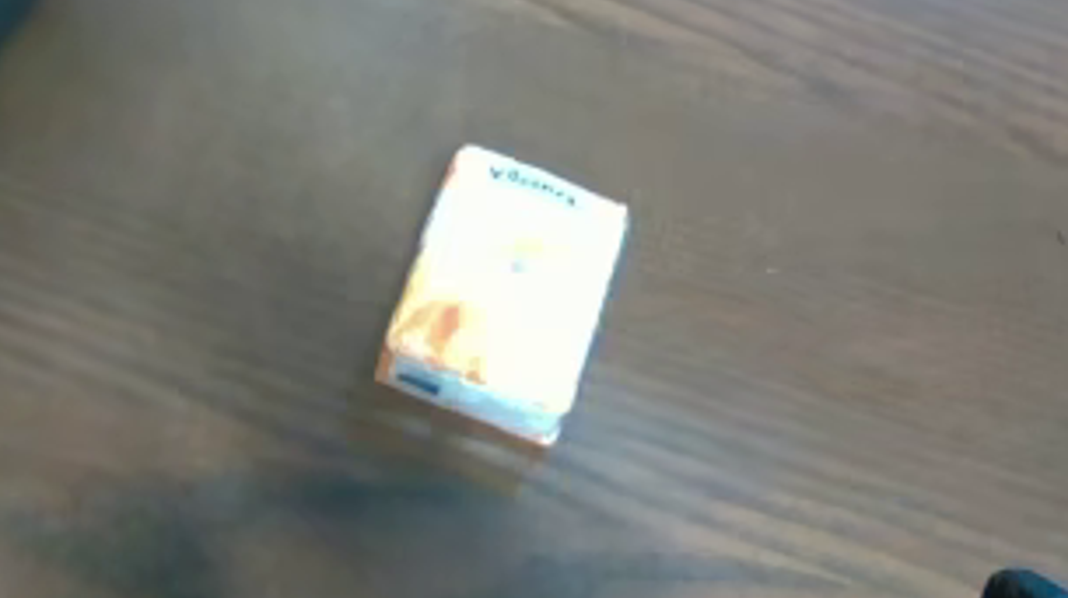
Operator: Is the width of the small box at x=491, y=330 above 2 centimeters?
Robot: Yes
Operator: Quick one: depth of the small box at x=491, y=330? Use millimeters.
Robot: 304 millimeters
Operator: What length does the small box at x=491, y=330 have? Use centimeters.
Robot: 7 centimeters
